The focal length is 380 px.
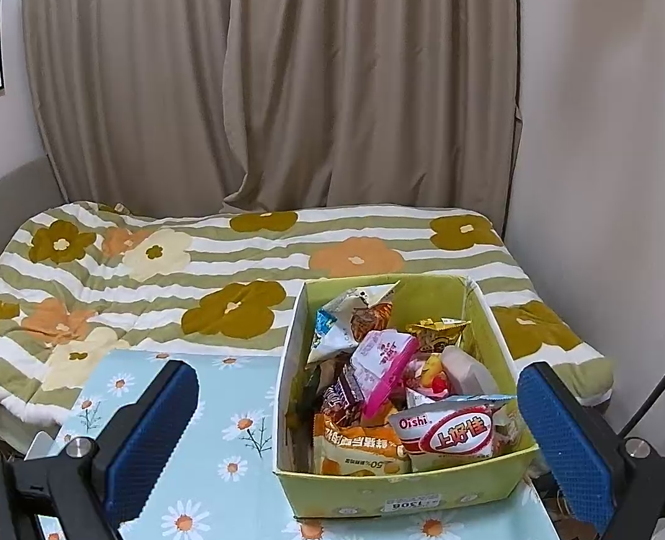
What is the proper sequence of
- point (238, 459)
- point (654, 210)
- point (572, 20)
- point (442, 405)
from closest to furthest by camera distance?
1. point (442, 405)
2. point (238, 459)
3. point (654, 210)
4. point (572, 20)

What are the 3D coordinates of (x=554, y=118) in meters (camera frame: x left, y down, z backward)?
(-0.718, -0.494, -1.015)

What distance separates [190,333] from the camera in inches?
36.25

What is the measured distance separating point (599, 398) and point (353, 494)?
608 millimetres

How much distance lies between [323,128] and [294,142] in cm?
14.0

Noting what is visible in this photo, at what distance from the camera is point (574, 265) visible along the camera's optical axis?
97.8 centimetres

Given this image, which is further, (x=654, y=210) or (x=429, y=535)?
(x=654, y=210)

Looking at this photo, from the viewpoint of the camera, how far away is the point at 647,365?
62.9 cm

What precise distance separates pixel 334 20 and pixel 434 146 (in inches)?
25.89

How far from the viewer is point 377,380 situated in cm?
40.9

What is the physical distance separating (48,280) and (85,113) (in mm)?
852

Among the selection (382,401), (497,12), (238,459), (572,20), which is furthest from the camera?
(497,12)

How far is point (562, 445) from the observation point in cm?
8.1

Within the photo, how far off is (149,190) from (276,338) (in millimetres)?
1192

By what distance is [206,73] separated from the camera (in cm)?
135.8

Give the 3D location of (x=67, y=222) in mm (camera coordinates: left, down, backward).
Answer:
(1135, -189, -1326)

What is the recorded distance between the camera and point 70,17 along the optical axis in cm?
110.0

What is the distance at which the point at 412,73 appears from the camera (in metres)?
1.314

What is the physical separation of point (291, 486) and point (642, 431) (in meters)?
0.836

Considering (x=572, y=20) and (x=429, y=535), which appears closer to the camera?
(x=429, y=535)

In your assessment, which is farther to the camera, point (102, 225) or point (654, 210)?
point (102, 225)

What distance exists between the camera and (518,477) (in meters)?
0.314

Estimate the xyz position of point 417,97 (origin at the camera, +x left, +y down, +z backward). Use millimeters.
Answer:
(-332, -687, -1380)
